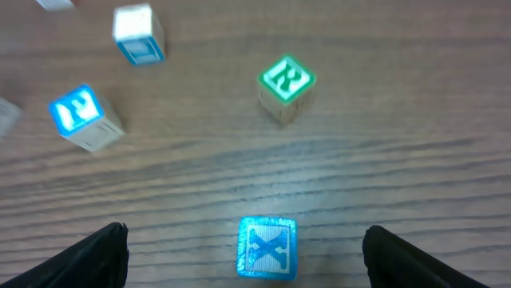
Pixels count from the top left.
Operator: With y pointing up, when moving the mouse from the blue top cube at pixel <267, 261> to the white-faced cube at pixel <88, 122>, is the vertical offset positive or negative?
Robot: positive
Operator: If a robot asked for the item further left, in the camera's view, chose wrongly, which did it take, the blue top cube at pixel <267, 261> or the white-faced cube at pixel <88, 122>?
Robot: the blue top cube
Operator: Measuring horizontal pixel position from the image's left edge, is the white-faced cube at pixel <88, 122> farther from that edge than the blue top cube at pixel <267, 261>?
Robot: no
